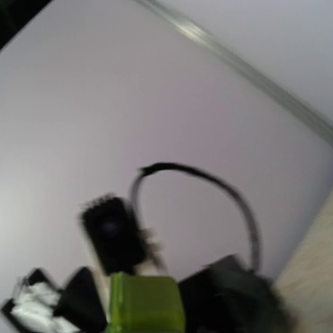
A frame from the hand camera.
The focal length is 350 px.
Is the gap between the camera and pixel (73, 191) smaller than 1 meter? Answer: Yes
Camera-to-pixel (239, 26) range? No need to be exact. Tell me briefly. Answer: It's 0.83 meters away.
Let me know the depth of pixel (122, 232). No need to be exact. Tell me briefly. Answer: Roughly 0.24 meters.
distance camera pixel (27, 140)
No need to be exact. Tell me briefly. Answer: Close to 0.85 meters.
